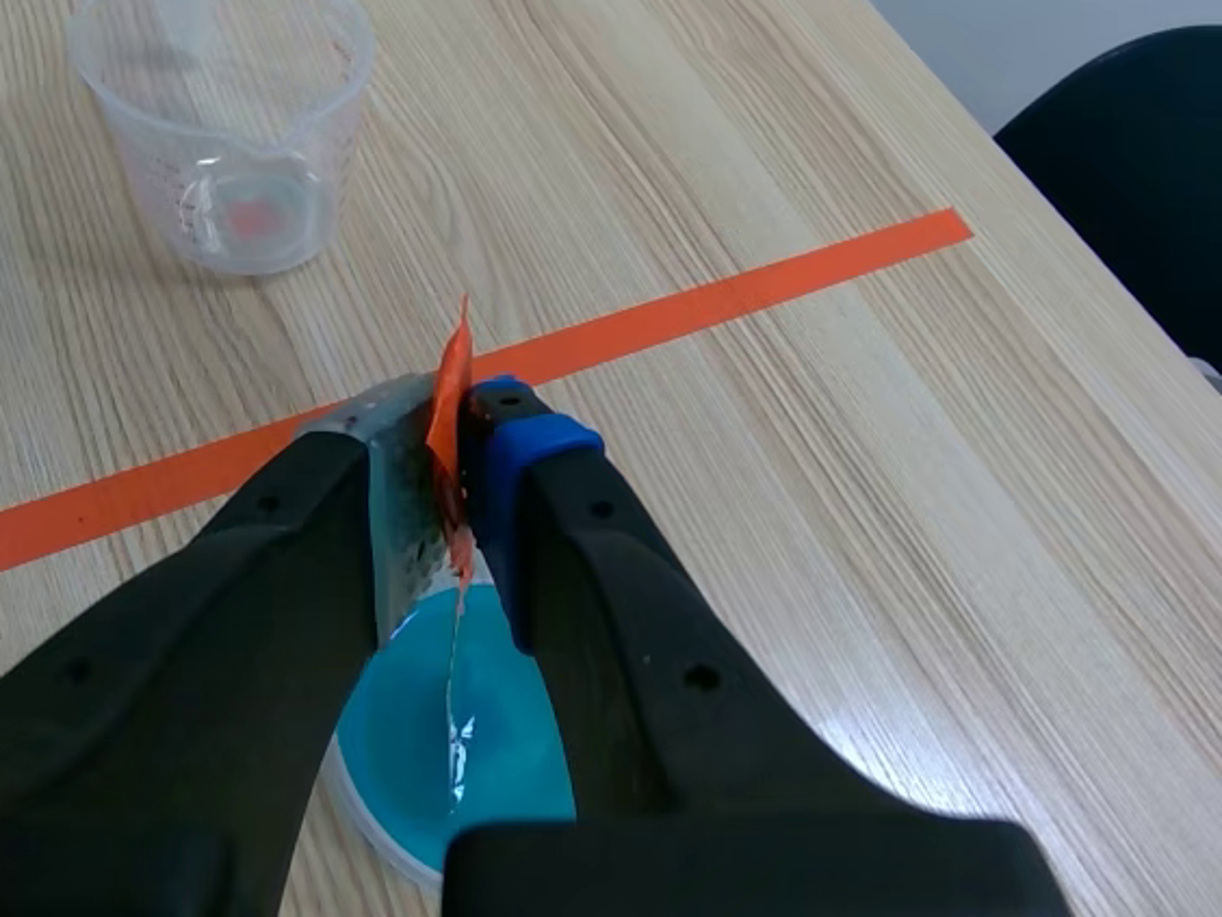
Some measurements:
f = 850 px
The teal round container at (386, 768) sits 25.2 centimeters from the camera.
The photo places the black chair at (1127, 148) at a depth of 48.4 centimeters.
